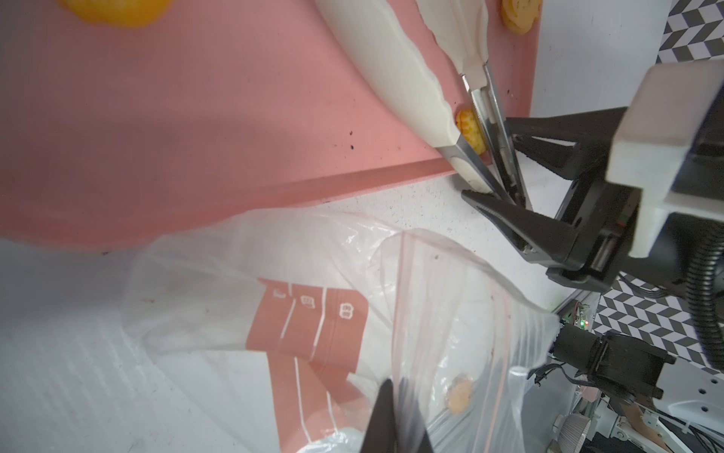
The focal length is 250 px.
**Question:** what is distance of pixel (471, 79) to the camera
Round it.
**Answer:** Approx. 0.18 meters

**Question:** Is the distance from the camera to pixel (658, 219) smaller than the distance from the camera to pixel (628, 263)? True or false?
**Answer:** True

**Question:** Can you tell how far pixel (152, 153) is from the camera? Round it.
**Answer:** Approx. 0.10 meters

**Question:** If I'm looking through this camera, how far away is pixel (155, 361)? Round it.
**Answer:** Approx. 0.11 meters

